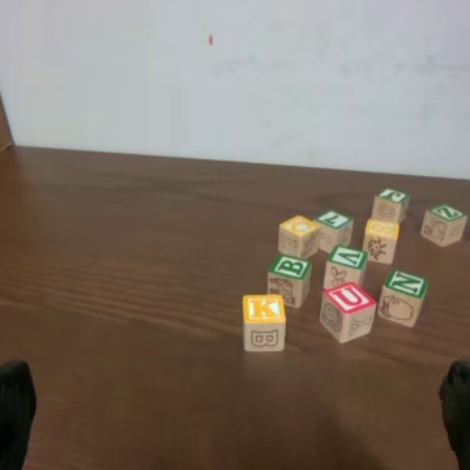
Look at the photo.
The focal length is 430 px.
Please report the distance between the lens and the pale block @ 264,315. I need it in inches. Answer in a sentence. Along the camera's viewing axis, the pale block @ 264,315 is 12.0 inches out.
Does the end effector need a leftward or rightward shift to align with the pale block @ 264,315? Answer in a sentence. To grasp the pale block @ 264,315, the jaws have to slide right.
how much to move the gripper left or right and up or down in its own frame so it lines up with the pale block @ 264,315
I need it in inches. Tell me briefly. It's 0.9 inches right and 4.5 inches down.
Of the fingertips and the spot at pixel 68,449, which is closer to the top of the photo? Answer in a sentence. The fingertips are closer to the top edge than the spot at pixel 68,449.
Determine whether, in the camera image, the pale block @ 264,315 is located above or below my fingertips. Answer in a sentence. In the camera image, the pale block @ 264,315 is above the fingertips.
